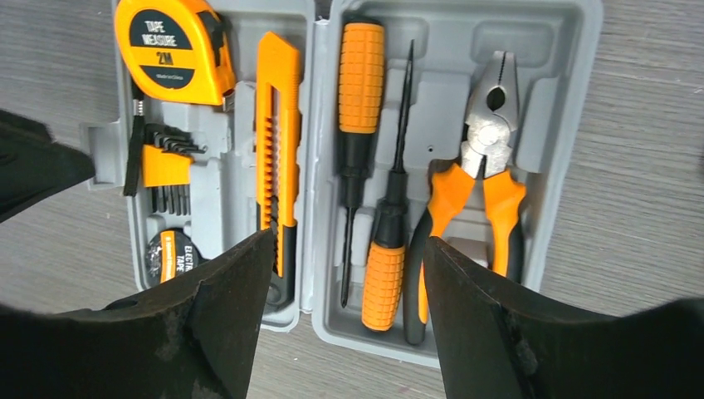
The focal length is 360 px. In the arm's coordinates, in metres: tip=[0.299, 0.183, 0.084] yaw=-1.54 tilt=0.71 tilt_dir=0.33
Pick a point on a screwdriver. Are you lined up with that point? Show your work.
Screwdriver: at (387, 248)
Spot straight below the gripper: (372, 211)
Offset right in the image ≈ 0.009 m
Offset up in the image ≈ -0.019 m
Image right, in the arm's axes = (cos(yaw), sin(yaw)) = (cos(-1.54), sin(-1.54)) = (0.031, -1.000)
Image up, in the arm's axes = (-sin(yaw), cos(yaw)) = (1.000, 0.031)
Move = offset right * image right + offset up * image up = 0.009 * (0.031, -1.000) + (-0.019) * (1.000, 0.031) = (-0.019, -0.010) m
New position = tip + move = (0.299, 0.183) + (-0.019, -0.010) = (0.280, 0.173) m
Length of the move = sqrt((-0.019)^2 + (-0.010)^2) = 0.021 m
Lined up (within 0.02 m)? 0.021 >= 0.02, so no
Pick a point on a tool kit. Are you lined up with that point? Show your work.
Tool kit: at (360, 129)
Spot straight below the gripper: (372, 211)
Offset right in the image ≈ -0.006 m
Offset up in the image ≈ 0.045 m
Image right, in the arm's axes = (cos(yaw), sin(yaw)) = (cos(-1.54), sin(-1.54)) = (0.031, -1.000)
Image up, in the arm's axes = (-sin(yaw), cos(yaw)) = (1.000, 0.031)
Move = offset right * image right + offset up * image up = -0.006 * (0.031, -1.000) + 0.045 * (1.000, 0.031) = (0.045, 0.007) m
New position = tip + move = (0.299, 0.183) + (0.045, 0.007) = (0.344, 0.190) m
Length of the move = sqrt(0.045^2 + 0.007^2) = 0.046 m
Lined up (within 0.02 m)? 0.046 >= 0.02, so no
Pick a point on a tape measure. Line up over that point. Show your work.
Tape measure: at (169, 31)
Spot straight below the gripper: (372, 211)
Offset right in the image ≈ -0.103 m
Offset up in the image ≈ 0.094 m
Image right, in the arm's axes = (cos(yaw), sin(yaw)) = (cos(-1.54), sin(-1.54)) = (0.031, -1.000)
Image up, in the arm's axes = (-sin(yaw), cos(yaw)) = (1.000, 0.031)
Move = offset right * image right + offset up * image up = -0.103 * (0.031, -1.000) + 0.094 * (1.000, 0.031) = (0.091, 0.106) m
New position = tip + move = (0.299, 0.183) + (0.091, 0.106) = (0.390, 0.289) m
Length of the move = sqrt(0.091^2 + 0.106^2) = 0.140 m
Lined up before the move (within 0.02 m)? 0.140 >= 0.02, so no
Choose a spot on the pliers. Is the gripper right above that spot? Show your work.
Pliers: at (487, 145)
Spot straight below the gripper: (372, 211)
Offset right in the image ≈ 0.057 m
Offset up in the image ≈ 0.038 m
Image right, in the arm's axes = (cos(yaw), sin(yaw)) = (cos(-1.54), sin(-1.54)) = (0.031, -1.000)
Image up, in the arm's axes = (-sin(yaw), cos(yaw)) = (1.000, 0.031)
Move = offset right * image right + offset up * image up = 0.057 * (0.031, -1.000) + 0.038 * (1.000, 0.031) = (0.040, -0.056) m
New position = tip + move = (0.299, 0.183) + (0.040, -0.056) = (0.339, 0.127) m
Length of the move = sqrt(0.040^2 + (-0.056)^2) = 0.069 m
Lined up (within 0.02 m)? 0.069 >= 0.02, so no
